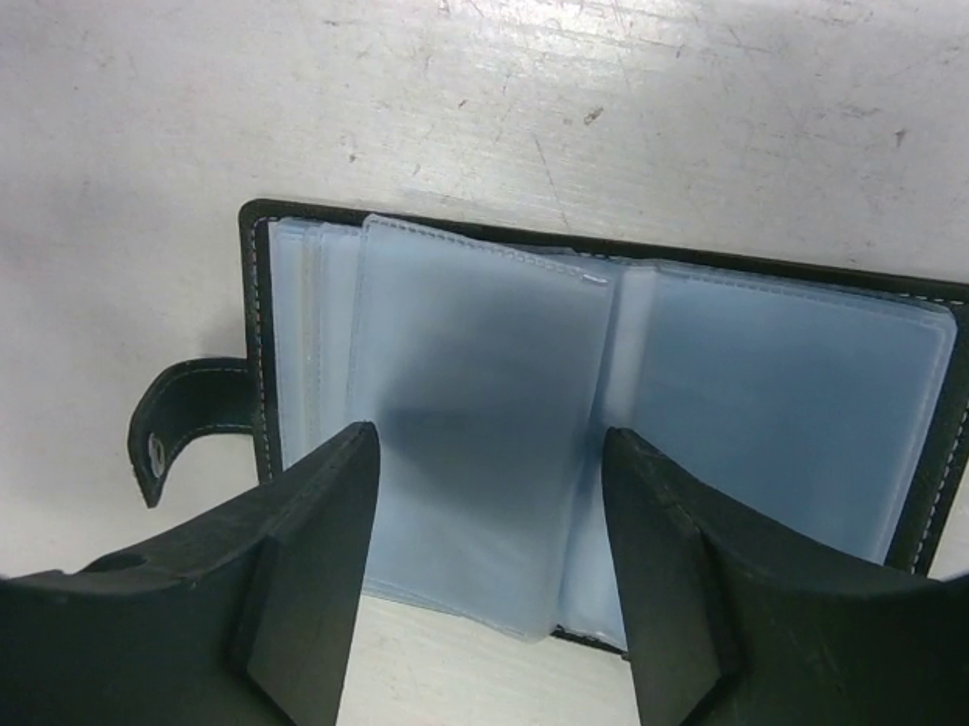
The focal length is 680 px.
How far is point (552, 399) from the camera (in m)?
0.143
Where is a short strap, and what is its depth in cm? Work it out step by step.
Location: (197, 402)
Edges: (131, 460), (249, 369)
Apparent size = √((249 − 131)² + (460 − 369)²) = 149 px
True size ≈ 3.4 cm
Distance = focal length × true size / apparent size = 680 × 3.4 / 149 = 15.5 cm
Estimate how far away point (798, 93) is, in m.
0.120
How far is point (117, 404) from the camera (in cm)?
19.0
